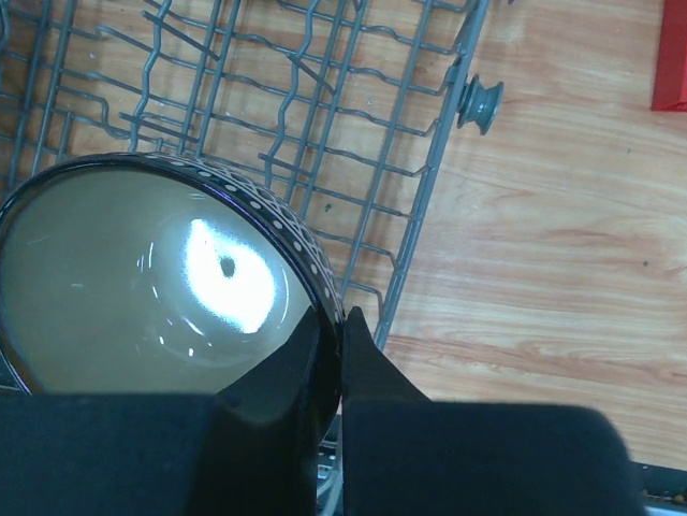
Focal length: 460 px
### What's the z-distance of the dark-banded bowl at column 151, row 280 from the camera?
17.4cm

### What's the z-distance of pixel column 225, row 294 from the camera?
17.8cm

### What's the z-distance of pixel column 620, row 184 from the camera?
32.4cm

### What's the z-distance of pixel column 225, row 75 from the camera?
32.5cm

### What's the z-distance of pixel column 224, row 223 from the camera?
16.5cm

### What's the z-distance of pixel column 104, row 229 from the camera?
15.5cm

